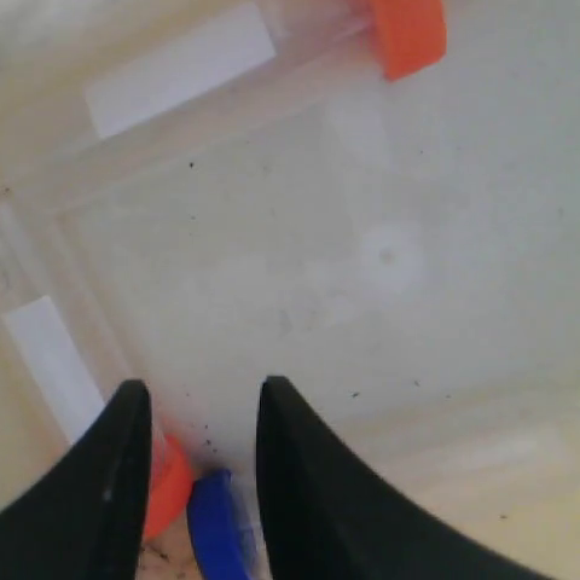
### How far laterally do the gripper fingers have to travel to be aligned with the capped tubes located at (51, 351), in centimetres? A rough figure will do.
4 cm to the left

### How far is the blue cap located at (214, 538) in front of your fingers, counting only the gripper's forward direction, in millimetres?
30 mm

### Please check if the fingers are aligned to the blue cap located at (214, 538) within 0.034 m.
no

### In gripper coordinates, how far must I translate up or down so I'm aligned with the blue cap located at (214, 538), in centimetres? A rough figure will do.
6 cm down

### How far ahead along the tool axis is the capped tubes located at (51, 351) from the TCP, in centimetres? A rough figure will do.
4 cm

